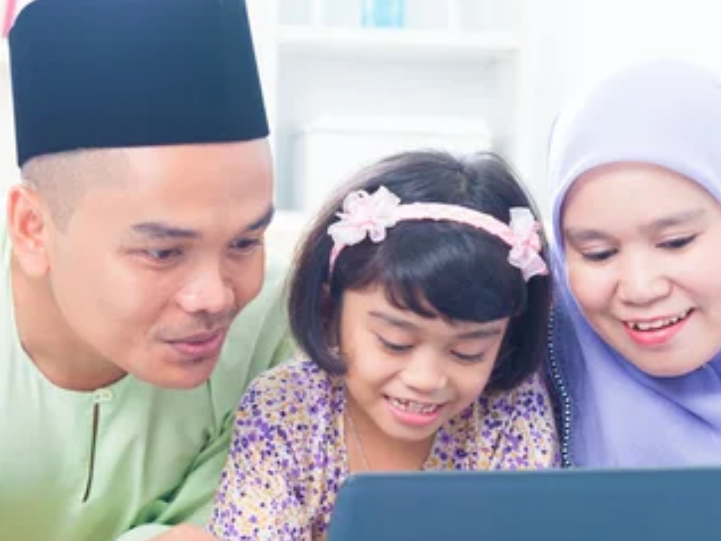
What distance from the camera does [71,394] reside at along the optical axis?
179cm

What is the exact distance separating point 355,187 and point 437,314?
0.21 metres

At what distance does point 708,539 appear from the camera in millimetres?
1333

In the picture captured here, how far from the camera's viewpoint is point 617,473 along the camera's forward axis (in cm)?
126

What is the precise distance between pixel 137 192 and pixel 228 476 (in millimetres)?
358

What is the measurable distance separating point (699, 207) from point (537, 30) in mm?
3224

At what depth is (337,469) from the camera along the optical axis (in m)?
1.79

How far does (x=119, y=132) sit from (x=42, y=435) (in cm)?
41

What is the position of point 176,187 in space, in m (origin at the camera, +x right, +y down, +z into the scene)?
(-0.17, -0.08, 1.55)

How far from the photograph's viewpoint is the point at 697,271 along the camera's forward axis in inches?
68.2

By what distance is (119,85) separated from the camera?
158 centimetres

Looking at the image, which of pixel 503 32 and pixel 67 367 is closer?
pixel 67 367

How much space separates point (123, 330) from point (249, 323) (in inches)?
14.9

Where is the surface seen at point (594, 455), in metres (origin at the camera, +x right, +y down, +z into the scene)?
(0.27, 0.21, 1.86)

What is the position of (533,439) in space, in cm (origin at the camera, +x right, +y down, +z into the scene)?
(19, 19, 183)

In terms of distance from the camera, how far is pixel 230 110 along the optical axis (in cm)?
159

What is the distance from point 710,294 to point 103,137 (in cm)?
66

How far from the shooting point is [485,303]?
170 cm

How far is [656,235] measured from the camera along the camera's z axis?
1.75 metres

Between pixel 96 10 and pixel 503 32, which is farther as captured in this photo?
pixel 503 32

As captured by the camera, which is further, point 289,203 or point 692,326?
point 289,203
